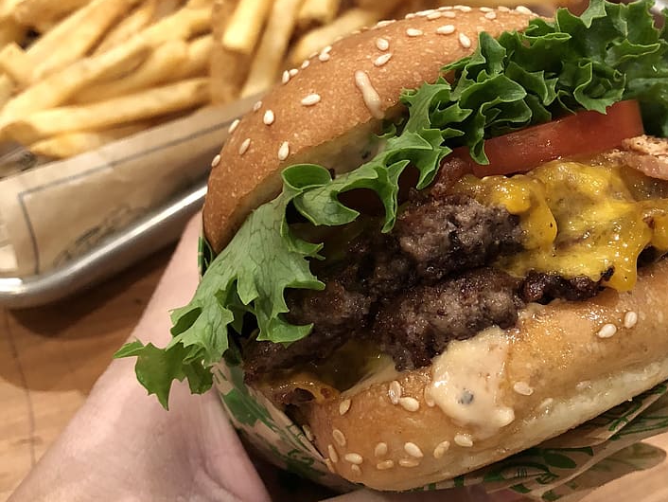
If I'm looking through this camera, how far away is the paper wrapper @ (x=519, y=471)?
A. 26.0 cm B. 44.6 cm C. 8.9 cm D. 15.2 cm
A. 26.0 cm
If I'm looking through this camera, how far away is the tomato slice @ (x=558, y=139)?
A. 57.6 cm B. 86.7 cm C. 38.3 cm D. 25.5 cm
D. 25.5 cm
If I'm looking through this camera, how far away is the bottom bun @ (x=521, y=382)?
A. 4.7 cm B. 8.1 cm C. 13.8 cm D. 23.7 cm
D. 23.7 cm
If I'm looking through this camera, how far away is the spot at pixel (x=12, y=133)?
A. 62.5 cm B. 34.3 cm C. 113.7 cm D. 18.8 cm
B. 34.3 cm
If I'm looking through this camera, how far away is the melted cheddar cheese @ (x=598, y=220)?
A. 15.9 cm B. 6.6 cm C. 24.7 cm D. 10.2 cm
C. 24.7 cm
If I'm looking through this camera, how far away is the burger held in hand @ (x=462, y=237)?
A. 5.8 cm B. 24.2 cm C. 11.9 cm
B. 24.2 cm
